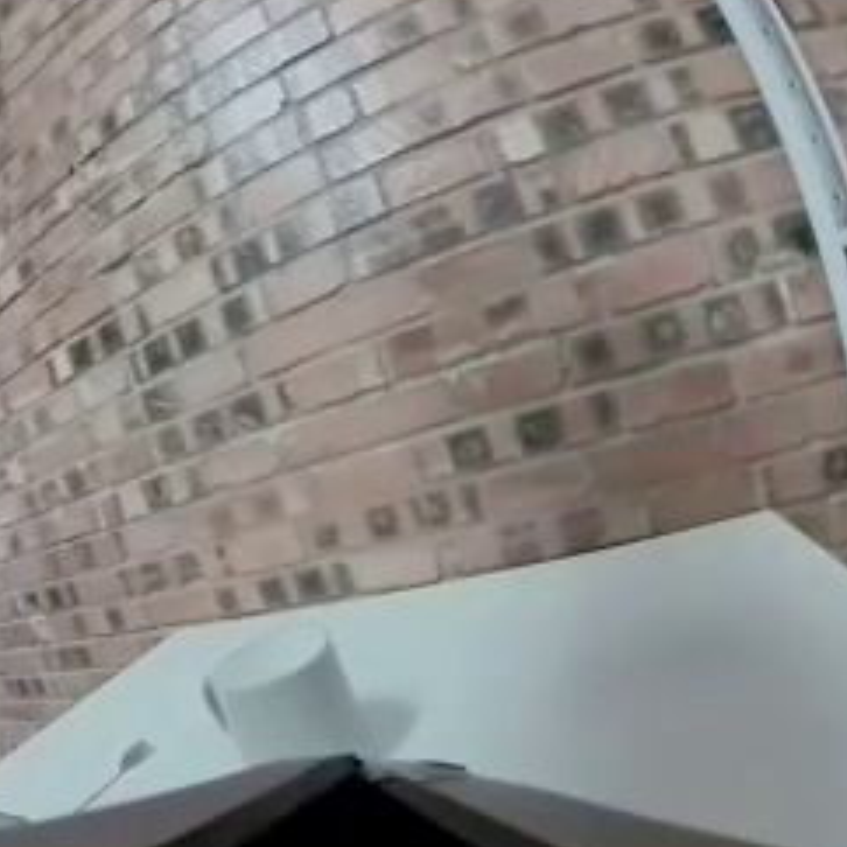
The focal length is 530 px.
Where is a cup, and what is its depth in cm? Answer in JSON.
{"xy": [278, 691], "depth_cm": 29.9}
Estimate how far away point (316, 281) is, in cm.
59.7
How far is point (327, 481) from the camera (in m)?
0.652
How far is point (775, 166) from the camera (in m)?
0.402
